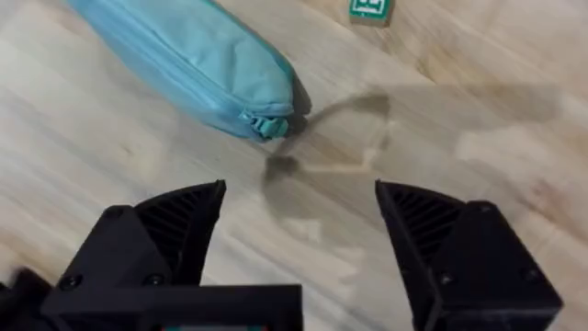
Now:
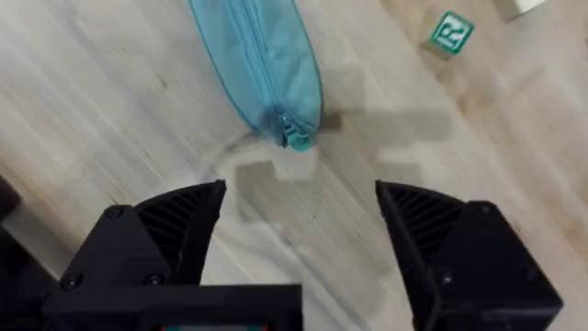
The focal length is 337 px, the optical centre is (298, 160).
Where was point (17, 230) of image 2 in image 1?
hidden
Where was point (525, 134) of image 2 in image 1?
[515, 73]
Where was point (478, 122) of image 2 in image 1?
[449, 80]
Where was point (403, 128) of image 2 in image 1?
[366, 115]
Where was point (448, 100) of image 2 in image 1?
[405, 68]
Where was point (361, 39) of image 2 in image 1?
[288, 40]
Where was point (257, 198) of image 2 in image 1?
[245, 231]
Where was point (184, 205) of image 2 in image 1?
on the gripper
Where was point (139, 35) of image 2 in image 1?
[93, 114]
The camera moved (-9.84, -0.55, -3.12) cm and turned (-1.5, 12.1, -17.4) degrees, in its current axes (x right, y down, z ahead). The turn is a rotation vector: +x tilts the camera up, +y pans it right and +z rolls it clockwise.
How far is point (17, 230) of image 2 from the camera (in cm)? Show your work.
Same point in image 1: hidden, so can't triangulate
Estimated depth ≈ 36.1 cm
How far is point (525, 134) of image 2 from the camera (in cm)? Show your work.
Same point in image 1: (515, 73)
Lens distortion: small
With the camera's turn undone = (515, 73) rotated by (1.5, -12.1, 17.4) degrees = (442, 125)
Parallax in x = 442 - 525 = -83 px
Pixels from centre = 442 - 298 = 144 px
Depth = (focal length · move right - pixels from centre · move ahead) / parallax = (337 · (-9.84) - 144 · (-3.12)) / (-83) = (-3316.08 - (-449.28)) / (-83) = -2866.8 / (-83) = 34.5 cm
